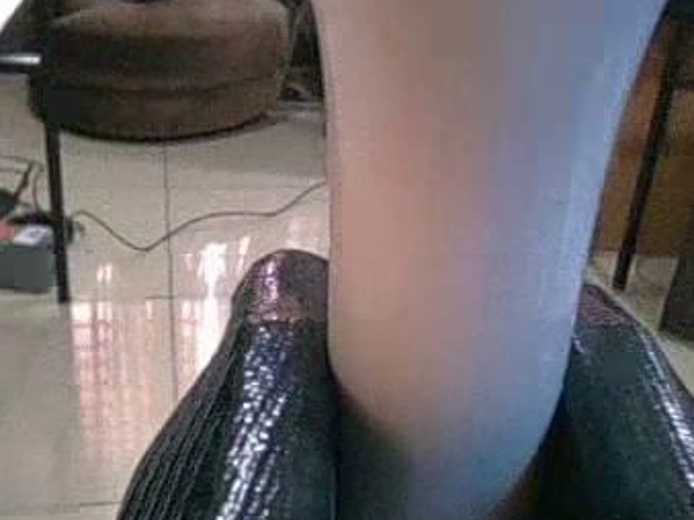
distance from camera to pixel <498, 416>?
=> 2.5 inches
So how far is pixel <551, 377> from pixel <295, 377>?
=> 0.8 inches
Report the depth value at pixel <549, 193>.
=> 2.2 inches
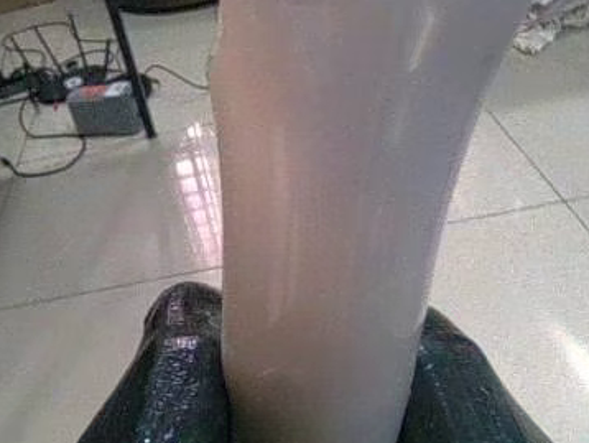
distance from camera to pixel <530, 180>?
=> 45.5 inches
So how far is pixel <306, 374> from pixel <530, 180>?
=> 45.9 inches
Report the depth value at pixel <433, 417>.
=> 2.5 inches
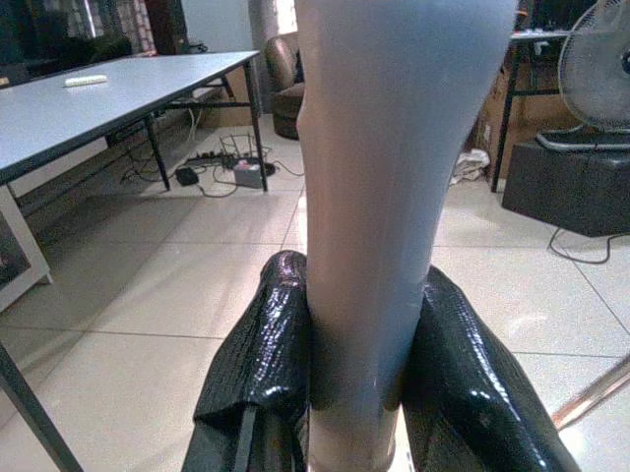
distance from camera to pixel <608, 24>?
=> 49.9 inches
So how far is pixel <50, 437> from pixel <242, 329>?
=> 34.0 inches
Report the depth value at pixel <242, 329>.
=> 2.5 inches
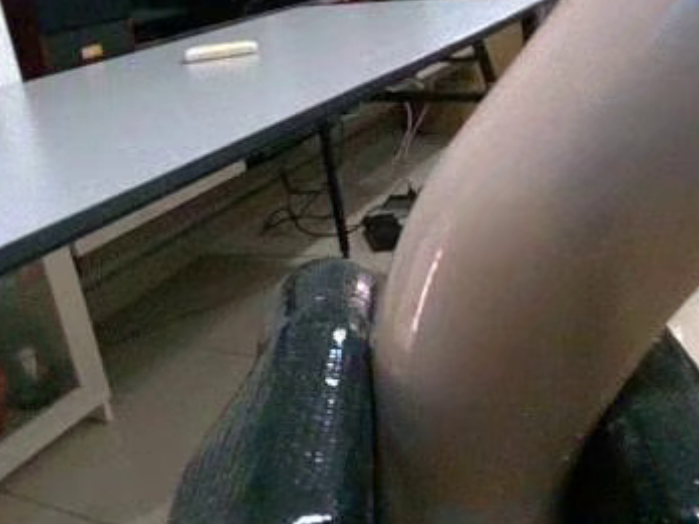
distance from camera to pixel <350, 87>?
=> 36.5 inches
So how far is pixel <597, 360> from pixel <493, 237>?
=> 0.5 inches
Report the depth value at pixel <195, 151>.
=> 28.9 inches
